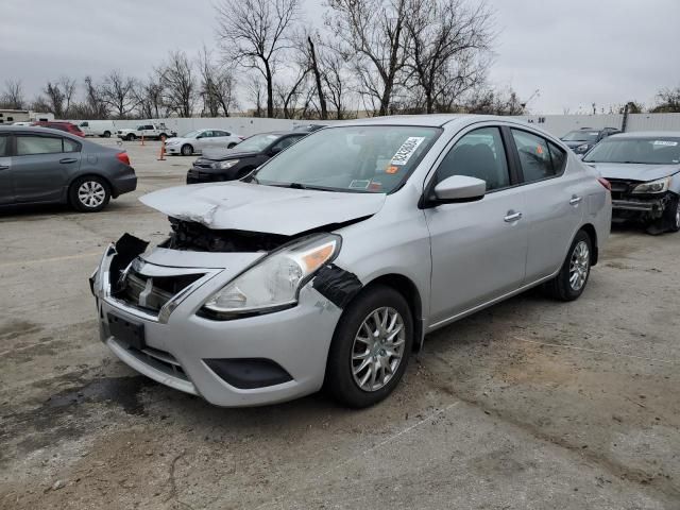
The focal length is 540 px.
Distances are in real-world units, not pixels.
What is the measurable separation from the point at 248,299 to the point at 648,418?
7.64ft

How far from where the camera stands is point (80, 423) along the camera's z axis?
2975mm

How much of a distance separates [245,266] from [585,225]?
142 inches

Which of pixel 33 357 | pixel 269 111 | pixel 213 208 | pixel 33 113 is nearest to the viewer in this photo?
pixel 213 208

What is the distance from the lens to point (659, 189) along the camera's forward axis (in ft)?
26.8

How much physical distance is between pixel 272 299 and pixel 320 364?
439 mm

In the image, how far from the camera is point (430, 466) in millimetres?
2604

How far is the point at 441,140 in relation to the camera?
142 inches

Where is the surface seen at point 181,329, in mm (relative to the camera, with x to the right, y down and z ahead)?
(-764, 360, 2617)

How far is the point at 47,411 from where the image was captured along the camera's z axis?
309 cm

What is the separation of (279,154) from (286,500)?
2928 millimetres

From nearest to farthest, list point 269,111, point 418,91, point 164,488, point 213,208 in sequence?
point 164,488, point 213,208, point 418,91, point 269,111

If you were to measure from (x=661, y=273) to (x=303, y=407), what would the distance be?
16.3 ft

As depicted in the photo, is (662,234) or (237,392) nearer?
(237,392)

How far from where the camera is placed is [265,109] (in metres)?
55.4

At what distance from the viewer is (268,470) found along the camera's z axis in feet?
8.48

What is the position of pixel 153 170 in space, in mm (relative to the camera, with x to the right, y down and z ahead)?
(-7162, -3244, 20906)

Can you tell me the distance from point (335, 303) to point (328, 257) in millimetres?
233

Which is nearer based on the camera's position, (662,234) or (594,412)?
(594,412)

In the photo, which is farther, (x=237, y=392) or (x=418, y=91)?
(x=418, y=91)

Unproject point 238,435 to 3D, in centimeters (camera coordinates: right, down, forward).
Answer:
(-54, 95, 287)

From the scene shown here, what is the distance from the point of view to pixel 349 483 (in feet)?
8.13

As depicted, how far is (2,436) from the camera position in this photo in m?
2.85
